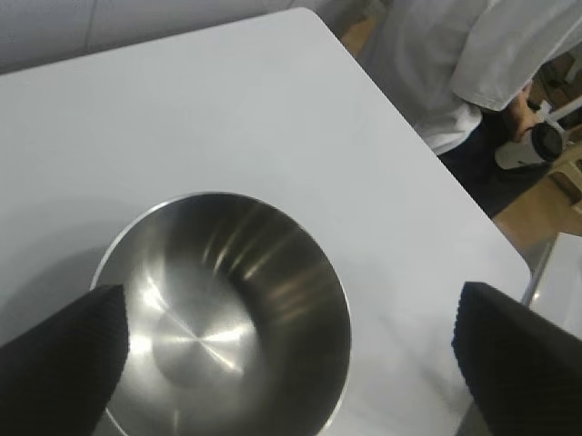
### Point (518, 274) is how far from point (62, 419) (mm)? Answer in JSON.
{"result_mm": 833}

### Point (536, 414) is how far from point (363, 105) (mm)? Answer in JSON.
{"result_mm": 750}

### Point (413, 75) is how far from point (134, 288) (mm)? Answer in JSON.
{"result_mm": 773}

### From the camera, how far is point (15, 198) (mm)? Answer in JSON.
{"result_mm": 424}

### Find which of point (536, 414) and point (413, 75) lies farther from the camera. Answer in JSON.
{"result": "point (413, 75)"}

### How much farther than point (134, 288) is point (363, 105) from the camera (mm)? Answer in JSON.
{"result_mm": 384}

